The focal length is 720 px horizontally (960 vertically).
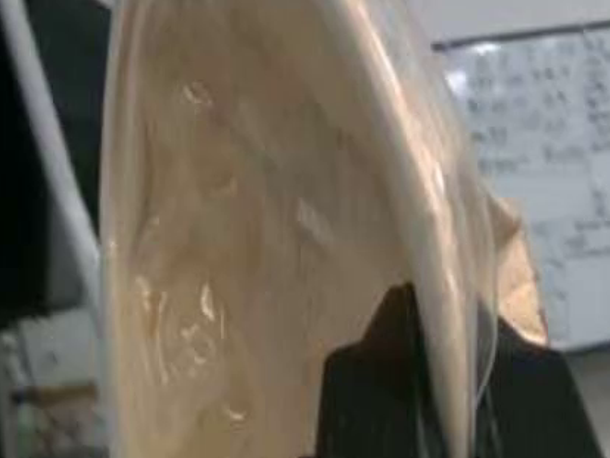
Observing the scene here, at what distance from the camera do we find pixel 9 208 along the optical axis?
120.8 centimetres

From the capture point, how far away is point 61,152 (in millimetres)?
1169

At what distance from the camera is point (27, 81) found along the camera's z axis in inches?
45.50

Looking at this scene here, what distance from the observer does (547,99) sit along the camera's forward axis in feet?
8.241

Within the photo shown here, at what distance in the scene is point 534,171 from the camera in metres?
2.503

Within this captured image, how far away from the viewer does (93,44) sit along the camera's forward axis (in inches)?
48.10

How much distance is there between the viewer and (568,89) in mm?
2517

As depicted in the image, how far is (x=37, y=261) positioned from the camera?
50.97 inches
